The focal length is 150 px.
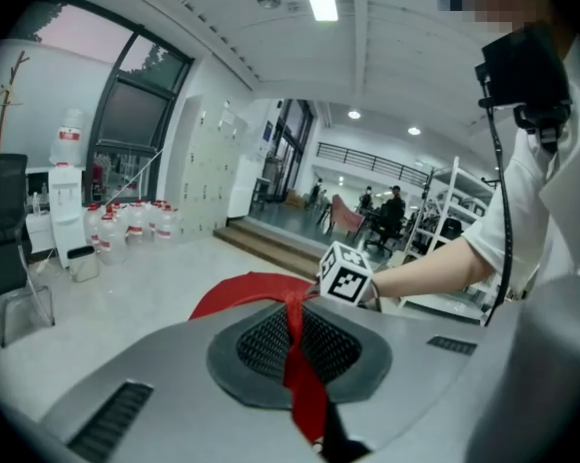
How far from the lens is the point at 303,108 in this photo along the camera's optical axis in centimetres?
457.8

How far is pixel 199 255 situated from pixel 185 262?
0.207m

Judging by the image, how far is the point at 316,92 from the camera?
5.881 feet

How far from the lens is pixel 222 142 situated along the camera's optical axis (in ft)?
5.336

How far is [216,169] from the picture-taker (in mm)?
1728

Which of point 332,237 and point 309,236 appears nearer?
point 309,236

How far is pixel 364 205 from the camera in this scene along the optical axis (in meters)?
4.796

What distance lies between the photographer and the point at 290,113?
12.922ft

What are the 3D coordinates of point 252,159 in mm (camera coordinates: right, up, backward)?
(-796, 1510, -2880)

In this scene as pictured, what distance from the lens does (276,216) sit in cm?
325.6

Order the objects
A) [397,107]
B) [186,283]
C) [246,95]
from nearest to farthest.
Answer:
[186,283], [397,107], [246,95]

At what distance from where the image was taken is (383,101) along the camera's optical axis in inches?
59.61

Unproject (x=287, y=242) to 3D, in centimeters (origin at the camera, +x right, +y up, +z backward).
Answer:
(-4.5, -16.9, -217.4)

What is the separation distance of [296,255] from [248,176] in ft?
4.939

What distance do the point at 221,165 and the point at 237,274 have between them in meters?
1.407

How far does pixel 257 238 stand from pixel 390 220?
2612mm

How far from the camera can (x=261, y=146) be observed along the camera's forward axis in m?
2.961

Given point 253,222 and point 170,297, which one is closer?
point 170,297

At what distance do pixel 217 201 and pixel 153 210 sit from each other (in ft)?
2.739

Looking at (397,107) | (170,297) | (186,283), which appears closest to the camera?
(170,297)

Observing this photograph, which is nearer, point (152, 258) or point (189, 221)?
point (152, 258)

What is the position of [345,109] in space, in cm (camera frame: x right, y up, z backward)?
(222.1, 483.1, -467.9)

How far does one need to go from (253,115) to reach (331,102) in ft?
4.866
